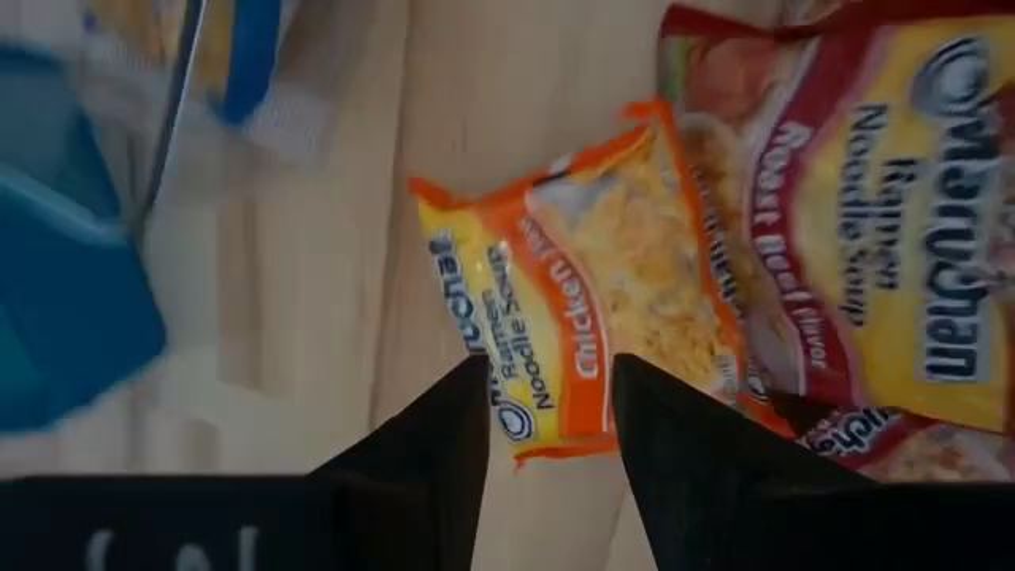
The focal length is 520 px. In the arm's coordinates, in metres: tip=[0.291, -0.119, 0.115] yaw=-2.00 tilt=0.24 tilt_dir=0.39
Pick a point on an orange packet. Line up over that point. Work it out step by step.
Orange packet: at (566, 297)
Where the gripper would land: (577, 310)
Offset right in the image ≈ -0.003 m
Offset up in the image ≈ 0.005 m
Image right, in the arm's axes = (cos(yaw), sin(yaw)) = (cos(-2.00), sin(-2.00)) = (-0.416, -0.909)
Image up, in the arm's axes = (-sin(yaw), cos(yaw)) = (0.909, -0.416)
Move = offset right × image right + offset up × image up = -0.003 × (-0.416, -0.909) + 0.005 × (0.909, -0.416) = (0.006, 0.001) m
New position = tip + move = (0.291, -0.119) + (0.006, 0.001) = (0.297, -0.118) m
Distance to move = √(0.006² + 0.001²) = 0.006 m
Lined up already (within 0.02 m)? 0.006 < 0.02, so yes
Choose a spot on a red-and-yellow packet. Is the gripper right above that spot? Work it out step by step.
Red-and-yellow packet: at (858, 238)
Where the gripper would land: (577, 310)
Offset right in the image ≈ 0.081 m
Offset up in the image ≈ 0.026 m
Image right, in the arm's axes = (cos(yaw), sin(yaw)) = (cos(-2.00), sin(-2.00)) = (-0.416, -0.909)
Image up, in the arm's axes = (-sin(yaw), cos(yaw)) = (0.909, -0.416)
Move = offset right × image right + offset up × image up = 0.081 × (-0.416, -0.909) + 0.026 × (0.909, -0.416) = (-0.010, -0.084) m
New position = tip + move = (0.291, -0.119) + (-0.010, -0.084) = (0.281, -0.203) m
Distance to move = √((-0.010)² + (-0.084)²) = 0.085 m
Lined up (within 0.02 m)? 0.085 ≥ 0.02, so no
